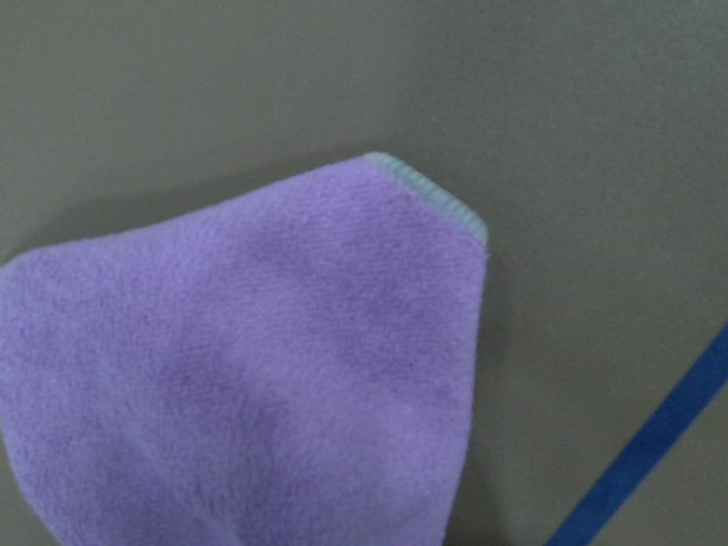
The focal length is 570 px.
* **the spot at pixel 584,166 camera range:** 14 centimeters
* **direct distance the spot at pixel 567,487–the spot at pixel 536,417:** 2 centimeters
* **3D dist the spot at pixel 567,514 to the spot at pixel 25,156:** 18 centimeters
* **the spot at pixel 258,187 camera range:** 15 centimeters
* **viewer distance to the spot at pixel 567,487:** 15 centimeters
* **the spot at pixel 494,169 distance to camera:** 14 centimeters
